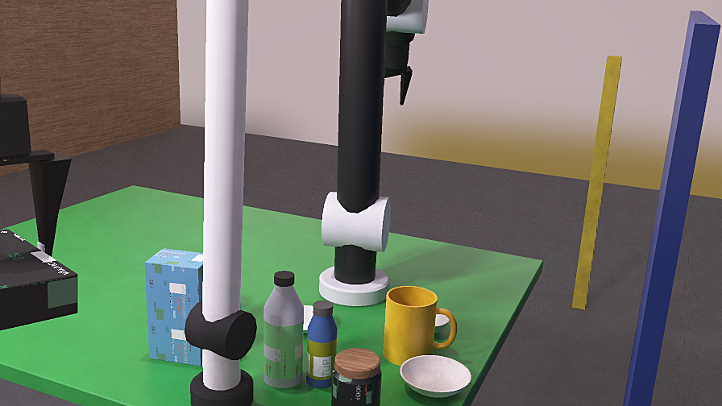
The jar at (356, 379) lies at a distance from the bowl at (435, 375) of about 0.234 m.
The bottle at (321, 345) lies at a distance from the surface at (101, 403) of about 0.331 m.
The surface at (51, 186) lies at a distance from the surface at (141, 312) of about 0.659 m.
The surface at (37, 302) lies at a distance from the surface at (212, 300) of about 0.346 m.
